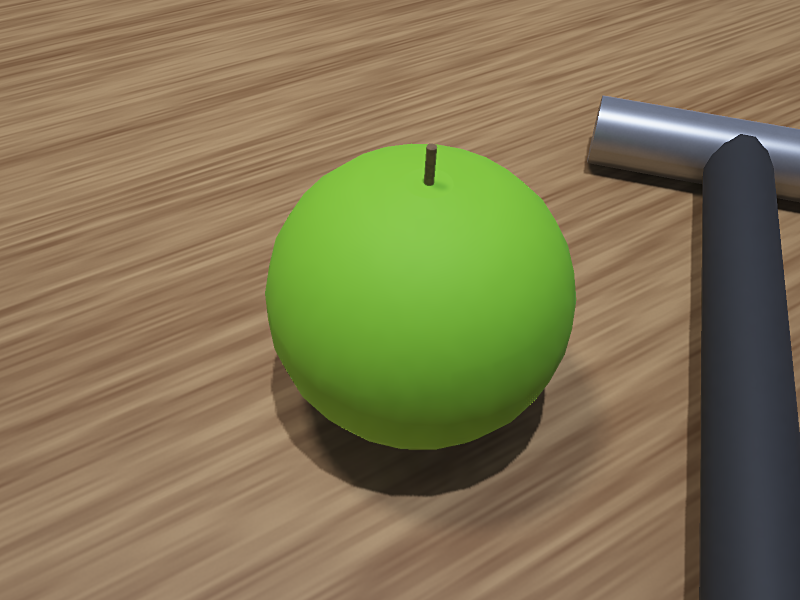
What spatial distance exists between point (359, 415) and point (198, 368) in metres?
0.074

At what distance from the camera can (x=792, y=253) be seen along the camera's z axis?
29.2 centimetres

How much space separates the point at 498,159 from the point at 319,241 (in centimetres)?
15.8

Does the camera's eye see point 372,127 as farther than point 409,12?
No

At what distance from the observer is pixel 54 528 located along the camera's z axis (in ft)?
0.675

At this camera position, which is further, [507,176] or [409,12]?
[409,12]

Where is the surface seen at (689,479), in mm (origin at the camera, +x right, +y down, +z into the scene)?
(81, 50, 223)

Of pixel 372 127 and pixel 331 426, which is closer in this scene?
pixel 331 426

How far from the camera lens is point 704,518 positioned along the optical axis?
0.651 ft

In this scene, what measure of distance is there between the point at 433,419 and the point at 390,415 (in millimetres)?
10

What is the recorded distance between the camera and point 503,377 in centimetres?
18.6

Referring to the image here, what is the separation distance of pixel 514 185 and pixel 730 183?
0.120m

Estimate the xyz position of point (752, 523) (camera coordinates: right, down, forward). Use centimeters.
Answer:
(8.2, 5.2, 18.7)

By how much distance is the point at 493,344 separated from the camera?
180 mm

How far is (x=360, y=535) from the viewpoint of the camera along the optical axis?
0.681 ft

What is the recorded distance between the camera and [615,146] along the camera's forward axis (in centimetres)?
30.8

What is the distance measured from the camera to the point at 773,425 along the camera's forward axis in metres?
0.206

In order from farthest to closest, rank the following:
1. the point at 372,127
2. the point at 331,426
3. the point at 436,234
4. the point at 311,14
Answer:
1. the point at 311,14
2. the point at 372,127
3. the point at 331,426
4. the point at 436,234

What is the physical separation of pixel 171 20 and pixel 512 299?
29.2 cm

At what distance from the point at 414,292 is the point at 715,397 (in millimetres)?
98

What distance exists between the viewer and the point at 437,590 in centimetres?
19.8

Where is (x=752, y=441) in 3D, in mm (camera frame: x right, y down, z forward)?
(89, 36, 203)

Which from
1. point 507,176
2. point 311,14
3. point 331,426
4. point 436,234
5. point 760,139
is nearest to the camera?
point 436,234
